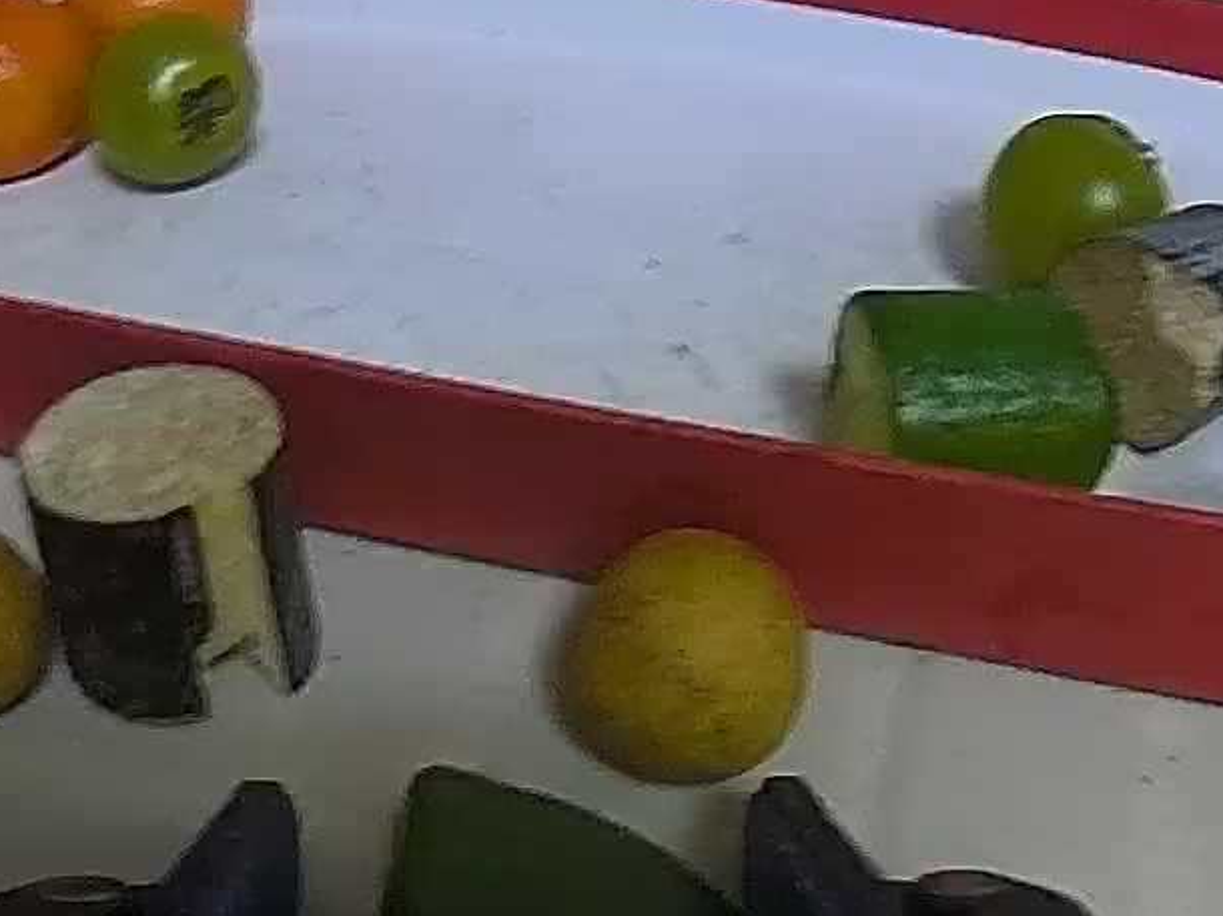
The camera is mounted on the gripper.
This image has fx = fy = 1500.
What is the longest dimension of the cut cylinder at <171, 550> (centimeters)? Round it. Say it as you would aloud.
Four centimetres.

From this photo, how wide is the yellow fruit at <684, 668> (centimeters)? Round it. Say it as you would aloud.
Three centimetres.

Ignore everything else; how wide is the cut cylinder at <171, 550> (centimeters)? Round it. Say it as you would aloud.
Three centimetres.

